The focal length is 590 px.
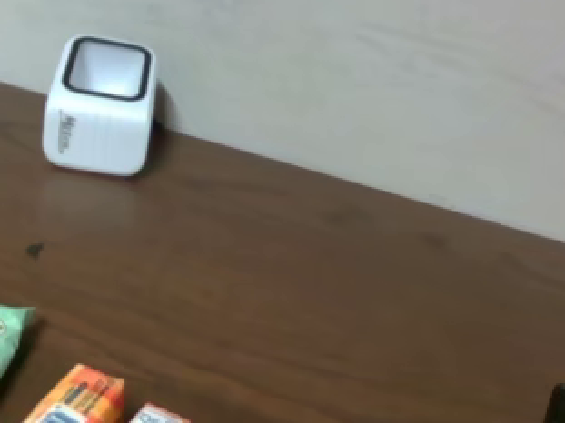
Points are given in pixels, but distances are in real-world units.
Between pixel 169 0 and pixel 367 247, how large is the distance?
30.4 centimetres

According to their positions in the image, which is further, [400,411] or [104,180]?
[104,180]

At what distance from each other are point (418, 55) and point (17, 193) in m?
0.38

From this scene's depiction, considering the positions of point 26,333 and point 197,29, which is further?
point 197,29

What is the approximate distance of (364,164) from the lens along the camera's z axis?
616mm

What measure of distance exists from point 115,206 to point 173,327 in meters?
0.15

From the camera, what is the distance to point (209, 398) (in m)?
0.32

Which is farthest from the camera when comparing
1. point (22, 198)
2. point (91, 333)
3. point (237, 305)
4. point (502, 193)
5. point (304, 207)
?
point (502, 193)

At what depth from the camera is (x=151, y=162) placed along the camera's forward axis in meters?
0.55

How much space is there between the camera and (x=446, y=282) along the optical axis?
19.50 inches

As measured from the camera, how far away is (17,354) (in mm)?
308

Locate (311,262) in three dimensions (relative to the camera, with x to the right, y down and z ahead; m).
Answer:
(0.022, 0.040, 0.468)

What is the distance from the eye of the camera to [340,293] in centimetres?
44.2

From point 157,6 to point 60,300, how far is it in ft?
1.11

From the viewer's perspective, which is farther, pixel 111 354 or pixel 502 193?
pixel 502 193

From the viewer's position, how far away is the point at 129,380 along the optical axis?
1.032 feet

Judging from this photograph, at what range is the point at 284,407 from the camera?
0.33 meters

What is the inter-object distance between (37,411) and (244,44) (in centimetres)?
43.5

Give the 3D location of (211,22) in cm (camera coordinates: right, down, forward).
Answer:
(-7.0, -18.3, 57.4)

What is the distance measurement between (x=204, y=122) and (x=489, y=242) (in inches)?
12.15

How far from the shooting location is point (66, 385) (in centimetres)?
23.6

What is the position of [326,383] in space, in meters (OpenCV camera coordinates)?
(0.025, 0.104, 0.354)

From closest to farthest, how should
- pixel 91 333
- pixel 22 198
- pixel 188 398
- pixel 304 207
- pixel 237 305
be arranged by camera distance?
pixel 188 398 → pixel 91 333 → pixel 237 305 → pixel 22 198 → pixel 304 207
